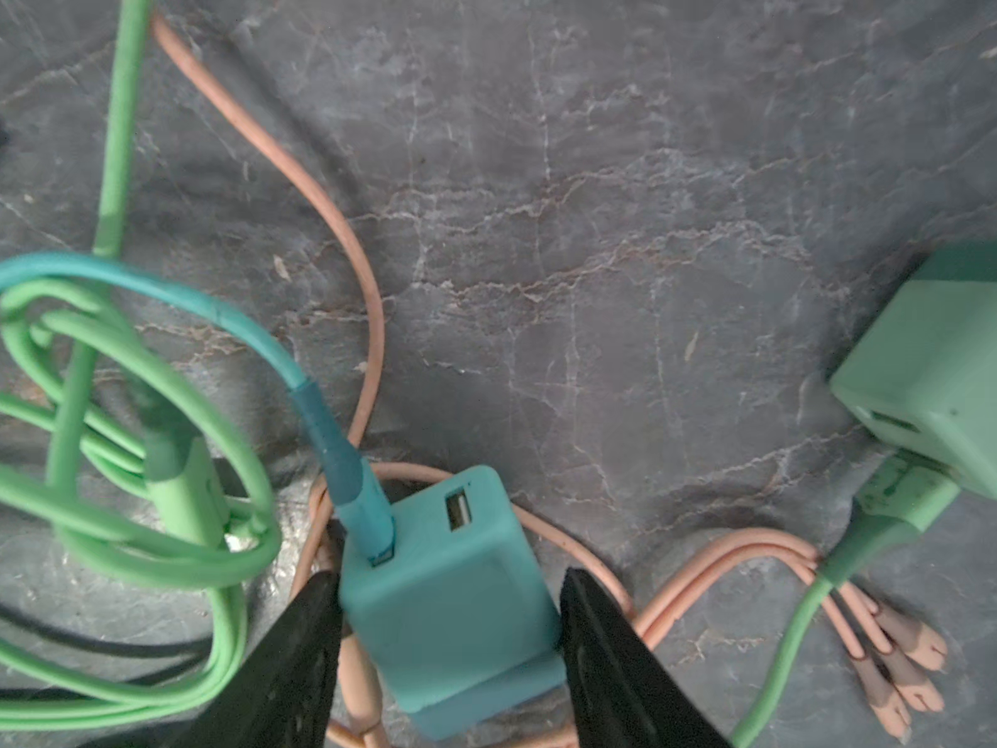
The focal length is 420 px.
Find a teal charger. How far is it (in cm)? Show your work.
Position in the image: (451, 614)
Opposite edges: (365, 646), (538, 565)
Apparent size = √((538 − 365)² + (646 − 565)²) = 191 px
Physical size ≈ 3.9 cm
Depth = focal length × physical size ÷ apparent size = 420 × 3.9 ÷ 191 = 8.6 cm
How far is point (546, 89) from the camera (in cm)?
9.8
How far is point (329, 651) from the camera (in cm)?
8.4
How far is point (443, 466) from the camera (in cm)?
11.3
